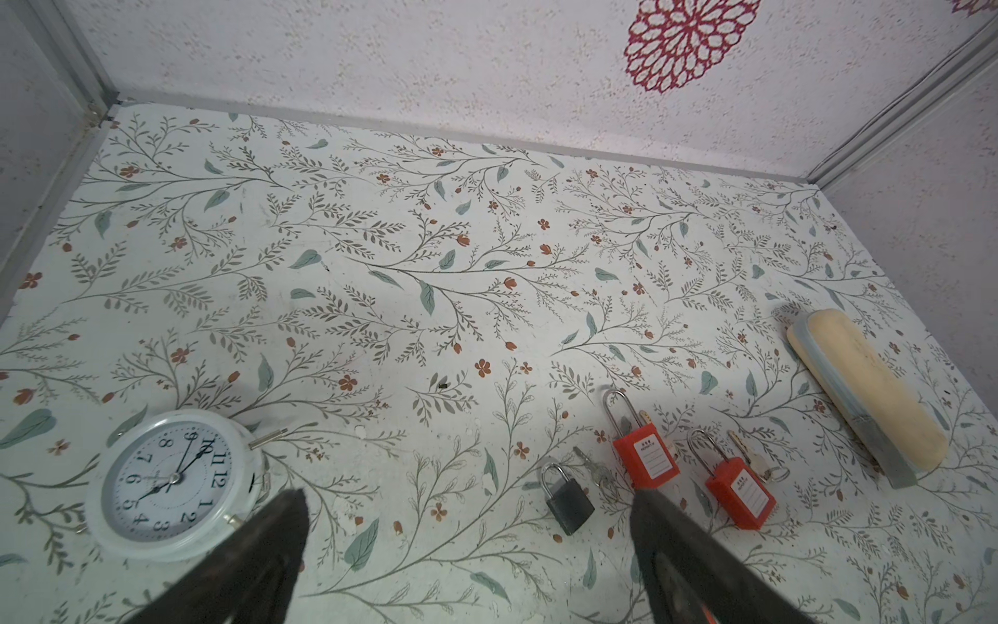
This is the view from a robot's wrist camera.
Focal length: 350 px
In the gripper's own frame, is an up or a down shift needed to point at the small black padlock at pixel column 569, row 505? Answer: down
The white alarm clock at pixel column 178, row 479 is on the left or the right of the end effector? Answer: left
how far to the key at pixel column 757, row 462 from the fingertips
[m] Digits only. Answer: 0.409
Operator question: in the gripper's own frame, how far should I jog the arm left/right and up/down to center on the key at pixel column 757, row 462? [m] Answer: 0.300 right; 0.204 down
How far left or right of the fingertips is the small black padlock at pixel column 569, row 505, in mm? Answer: 87 right
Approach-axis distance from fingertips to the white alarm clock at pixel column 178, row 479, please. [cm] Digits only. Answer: 9.5
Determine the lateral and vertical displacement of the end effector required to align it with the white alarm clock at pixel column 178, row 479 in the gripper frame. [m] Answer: 0.184 left; 0.105 down
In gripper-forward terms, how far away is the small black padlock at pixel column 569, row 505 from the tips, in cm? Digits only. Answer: 12.9
